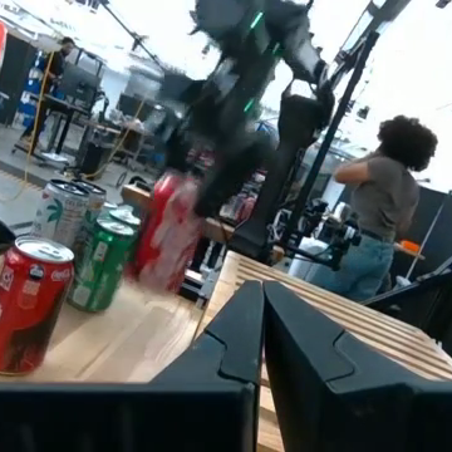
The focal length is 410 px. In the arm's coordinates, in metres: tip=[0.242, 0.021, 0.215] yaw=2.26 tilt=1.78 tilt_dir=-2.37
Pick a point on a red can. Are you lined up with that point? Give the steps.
Red can: pixel (37, 270)
Where the gripper would land, going straight down: below the picture
Gap right in the picture ~ -0.155 m
Gap up in the picture ~ 0.263 m
Picture right, in the arm's axes = (cos(yaw), sin(yaw)) = (cos(2.26), sin(2.26)) = (-0.636, 0.772)
Picture up, in the arm's axes = (-sin(yaw), cos(yaw)) = (-0.772, -0.636)
Move = gap right * picture right + gap up * picture up = -0.155 * (-0.636, 0.772) + 0.263 * (-0.772, -0.636) = (-0.104, -0.287) m
New position = tip + move = (0.242, 0.021) + (-0.104, -0.287) = (0.138, -0.266) m
Length of the move = sqrt((-0.104)**2 + (-0.287)**2) = 0.305 m
Lined up (within 0.02 m)? 0.305 >= 0.02, so no
